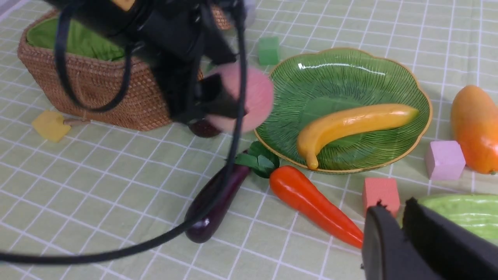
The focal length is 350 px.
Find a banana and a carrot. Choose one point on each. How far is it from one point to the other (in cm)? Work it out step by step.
Banana: pixel (379, 117), depth ≈ 47.3 cm
Carrot: pixel (293, 187), depth ≈ 43.2 cm
Gap across the image ≈ 14.9 cm
Depth gap = 47.3 - 43.2 = 4.1 cm
Total distance = √(gap across the image² + depth gap²) = √(14.9² + 4.1²) = 15.5 cm
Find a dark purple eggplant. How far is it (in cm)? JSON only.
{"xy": [199, 233], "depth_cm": 41.5}
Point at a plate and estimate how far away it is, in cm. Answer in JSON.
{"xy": [334, 80], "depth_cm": 57.9}
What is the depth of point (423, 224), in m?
0.096
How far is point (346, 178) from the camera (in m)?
0.469
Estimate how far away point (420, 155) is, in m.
0.479
